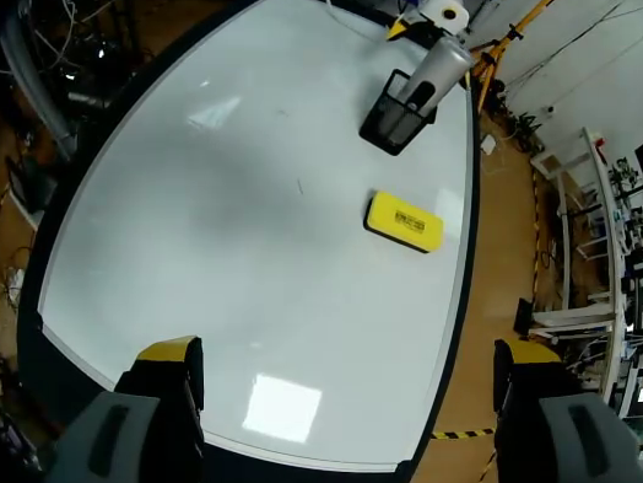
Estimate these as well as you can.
Q1. From the viewpoint of this shot, is point (481, 284) under 50 centimetres away?
A1. no

Q2. Report the depth difference of point (312, 10) with respect to point (383, 444).
A2. 17.8 centimetres

Q3. Point (184, 307) is how far from point (481, 284)?
A3. 153.7 centimetres

Q4. Need depth of point (408, 397) from the camera.
A4. 29.2 centimetres

Q5. camera to point (465, 119) distance pls
A5. 45.9 centimetres

Q6. I'd like the distance from the camera to point (524, 189).
A6. 165.0 centimetres

Q7. How far is point (465, 119) located from point (408, 397)?
A7. 54.8 centimetres

Q8. Distance of point (184, 307) from the lens?
A8. 26.0 centimetres

